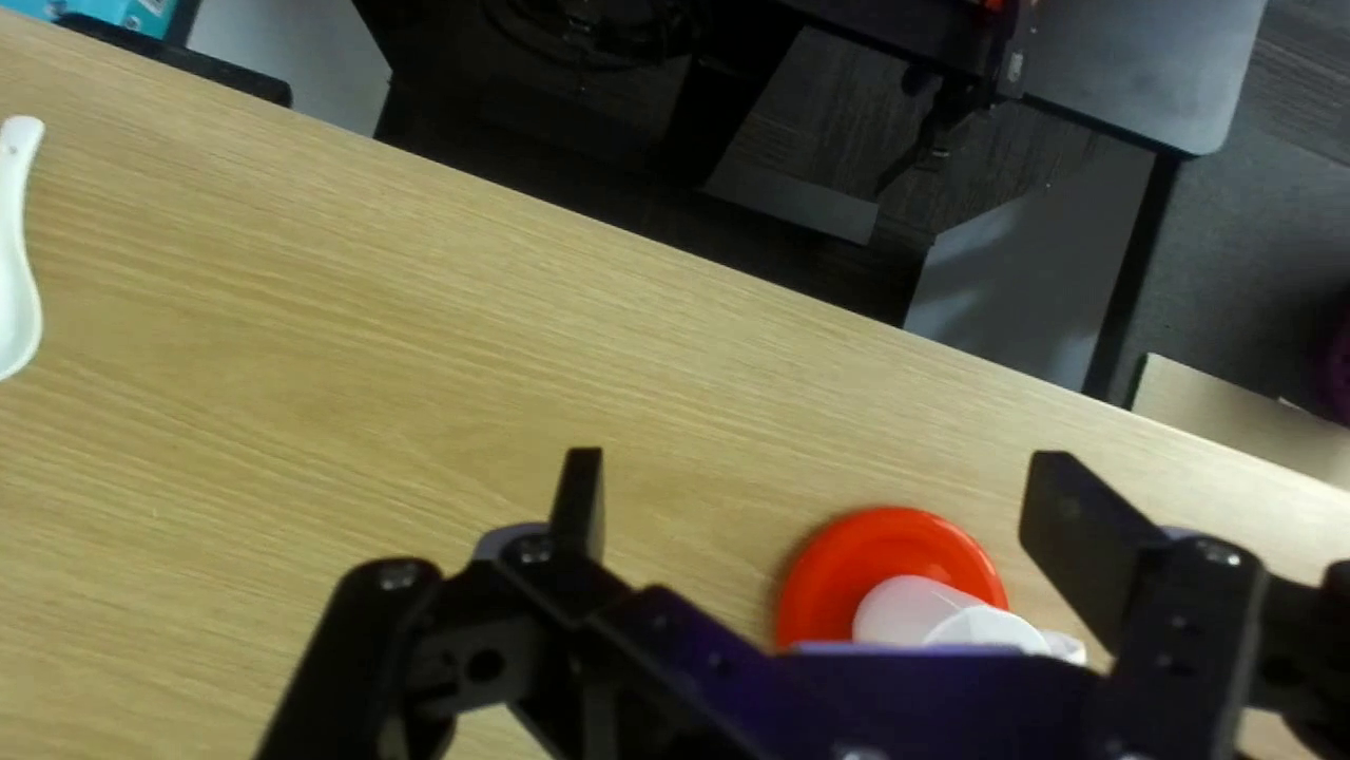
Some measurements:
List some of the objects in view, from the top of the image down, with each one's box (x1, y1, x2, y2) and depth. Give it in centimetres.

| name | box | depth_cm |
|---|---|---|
| red plate | [775, 507, 1008, 648] | 43.8 |
| white cup | [853, 575, 1085, 664] | 39.7 |

